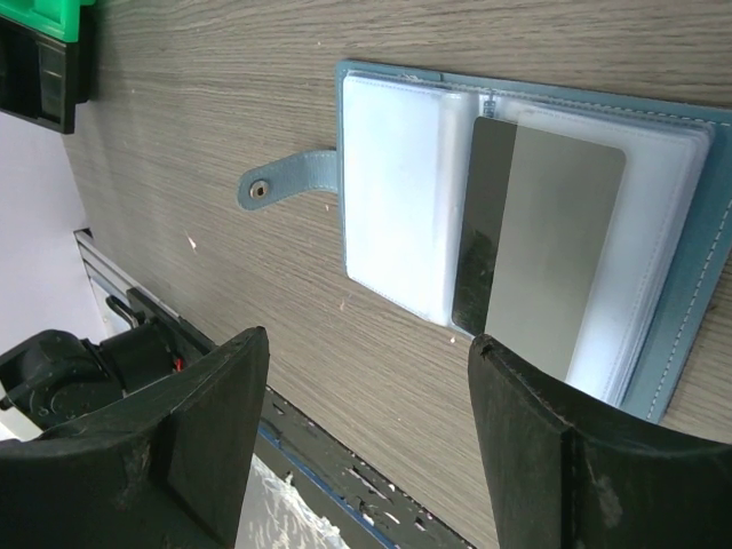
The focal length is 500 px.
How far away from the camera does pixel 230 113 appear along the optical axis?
0.298m

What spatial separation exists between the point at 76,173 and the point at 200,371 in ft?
1.999

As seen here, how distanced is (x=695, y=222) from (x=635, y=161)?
23 mm

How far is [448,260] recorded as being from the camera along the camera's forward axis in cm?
19.6

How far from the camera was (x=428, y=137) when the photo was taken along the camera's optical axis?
7.23 inches

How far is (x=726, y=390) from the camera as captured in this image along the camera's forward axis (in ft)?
0.474

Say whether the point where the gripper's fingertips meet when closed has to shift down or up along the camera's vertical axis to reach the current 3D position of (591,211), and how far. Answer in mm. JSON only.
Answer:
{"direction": "up", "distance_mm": 39}

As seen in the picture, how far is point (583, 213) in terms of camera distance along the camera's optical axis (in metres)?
0.147

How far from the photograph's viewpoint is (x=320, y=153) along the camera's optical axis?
9.48 inches

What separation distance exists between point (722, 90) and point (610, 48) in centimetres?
3.1

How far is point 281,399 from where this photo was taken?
393 millimetres

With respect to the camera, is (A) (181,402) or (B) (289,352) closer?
(A) (181,402)

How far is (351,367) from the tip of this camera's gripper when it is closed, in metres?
0.154

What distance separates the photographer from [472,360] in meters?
0.142

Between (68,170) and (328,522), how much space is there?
0.587 m

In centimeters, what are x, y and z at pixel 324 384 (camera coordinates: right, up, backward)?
(-2.8, -7.4, -33.2)

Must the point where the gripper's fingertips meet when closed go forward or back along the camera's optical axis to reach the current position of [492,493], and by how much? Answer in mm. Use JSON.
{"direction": "back", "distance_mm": 31}

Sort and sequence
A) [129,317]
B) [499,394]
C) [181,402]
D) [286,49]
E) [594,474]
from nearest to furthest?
1. [594,474]
2. [181,402]
3. [499,394]
4. [286,49]
5. [129,317]

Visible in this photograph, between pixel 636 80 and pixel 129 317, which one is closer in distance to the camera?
pixel 636 80

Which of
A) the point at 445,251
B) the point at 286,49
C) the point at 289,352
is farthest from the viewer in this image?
the point at 289,352

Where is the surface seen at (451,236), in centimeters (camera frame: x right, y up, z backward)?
(3.3, 1.5, -19.1)

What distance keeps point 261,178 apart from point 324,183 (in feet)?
0.104

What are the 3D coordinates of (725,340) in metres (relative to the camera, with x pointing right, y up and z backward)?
(0.105, -0.019, -0.140)

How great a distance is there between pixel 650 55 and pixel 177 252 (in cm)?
40.4

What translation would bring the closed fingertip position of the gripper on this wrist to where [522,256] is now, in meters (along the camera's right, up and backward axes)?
(0.054, 0.026, -0.020)

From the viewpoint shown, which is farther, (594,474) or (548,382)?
(548,382)

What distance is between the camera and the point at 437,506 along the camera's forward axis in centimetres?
28.1
